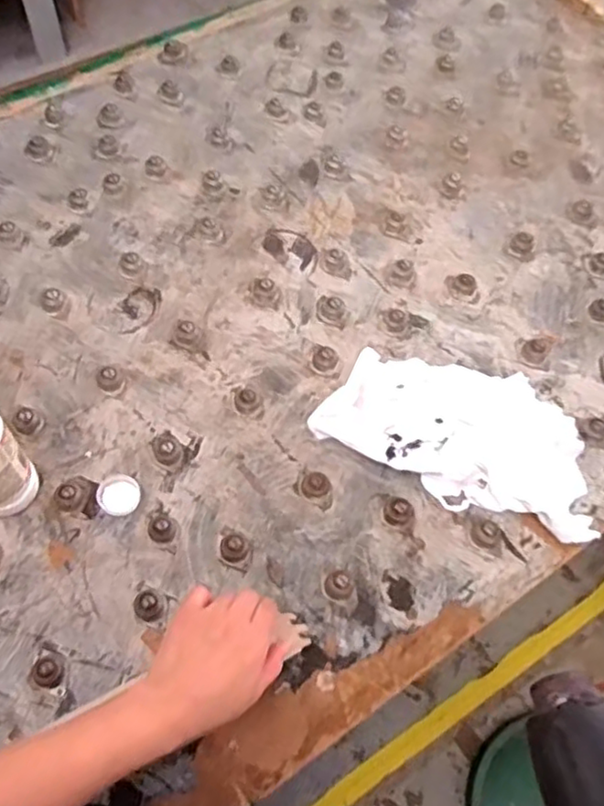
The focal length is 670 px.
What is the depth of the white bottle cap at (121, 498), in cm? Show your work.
Opposite edges: (95, 495), (141, 495)
Real span: about 4.3 cm
Span in pixels = 141 - 95 = 46 px
Depth = focal length * real span / span in pixels = 670 * 4.3 / 46 = 62.6 cm
